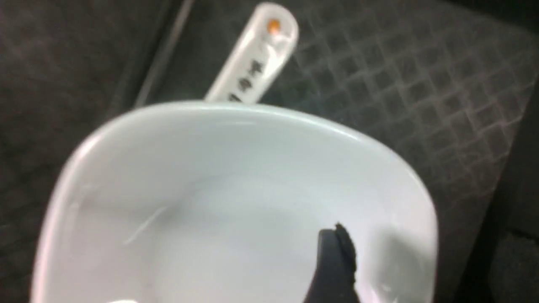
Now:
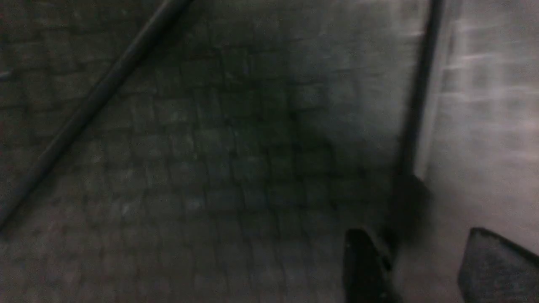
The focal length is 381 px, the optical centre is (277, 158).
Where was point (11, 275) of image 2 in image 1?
out of view
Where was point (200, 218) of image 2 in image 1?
out of view
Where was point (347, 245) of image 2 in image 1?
on the gripper
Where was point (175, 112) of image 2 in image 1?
out of view
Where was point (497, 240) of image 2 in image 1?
on the gripper
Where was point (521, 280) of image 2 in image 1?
on the gripper
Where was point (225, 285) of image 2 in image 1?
out of view
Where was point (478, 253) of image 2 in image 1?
on the gripper
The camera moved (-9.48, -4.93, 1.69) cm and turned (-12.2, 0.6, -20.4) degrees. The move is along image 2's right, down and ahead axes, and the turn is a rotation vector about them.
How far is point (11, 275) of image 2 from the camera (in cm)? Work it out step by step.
Same point in image 1: out of view, so can't triangulate
Depth ≈ 13.9 cm
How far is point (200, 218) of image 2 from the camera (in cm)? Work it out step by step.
Same point in image 1: out of view, so can't triangulate
Depth ≈ 13.3 cm
